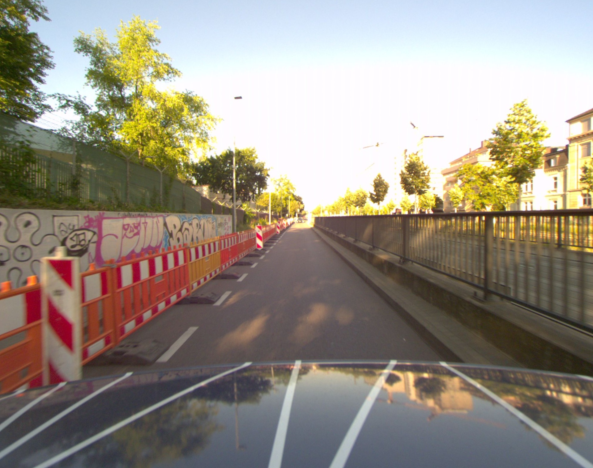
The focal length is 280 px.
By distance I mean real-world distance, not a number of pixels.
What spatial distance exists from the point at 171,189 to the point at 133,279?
36.2 ft

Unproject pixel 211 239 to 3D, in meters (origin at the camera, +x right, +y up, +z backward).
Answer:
(-4.59, -0.27, -15.32)

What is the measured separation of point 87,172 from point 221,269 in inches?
206

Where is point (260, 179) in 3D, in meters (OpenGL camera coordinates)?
(-7.57, 11.29, -57.88)

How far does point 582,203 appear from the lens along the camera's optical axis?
4211 centimetres

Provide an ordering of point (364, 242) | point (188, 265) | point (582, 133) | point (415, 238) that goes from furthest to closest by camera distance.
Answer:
point (582, 133) > point (364, 242) > point (188, 265) > point (415, 238)

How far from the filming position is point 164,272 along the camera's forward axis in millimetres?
4576

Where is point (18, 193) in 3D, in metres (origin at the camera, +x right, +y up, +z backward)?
(-6.36, 0.92, -6.45)

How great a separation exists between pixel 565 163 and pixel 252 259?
56459 mm

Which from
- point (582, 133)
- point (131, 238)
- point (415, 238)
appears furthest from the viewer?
point (582, 133)

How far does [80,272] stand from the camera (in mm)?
6242

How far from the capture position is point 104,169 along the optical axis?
9.27 meters

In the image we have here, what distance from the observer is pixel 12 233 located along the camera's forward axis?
4770 mm

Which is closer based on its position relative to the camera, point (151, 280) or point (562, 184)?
point (151, 280)

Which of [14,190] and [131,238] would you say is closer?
[14,190]

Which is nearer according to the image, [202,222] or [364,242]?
[364,242]

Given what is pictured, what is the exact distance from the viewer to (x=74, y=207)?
7.83 m

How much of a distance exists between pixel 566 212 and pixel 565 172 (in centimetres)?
625

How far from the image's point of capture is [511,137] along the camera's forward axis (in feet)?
37.6

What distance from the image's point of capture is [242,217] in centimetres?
2993

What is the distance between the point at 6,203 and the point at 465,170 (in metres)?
67.8

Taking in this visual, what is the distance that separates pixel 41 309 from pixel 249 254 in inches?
396

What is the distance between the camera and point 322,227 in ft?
89.3
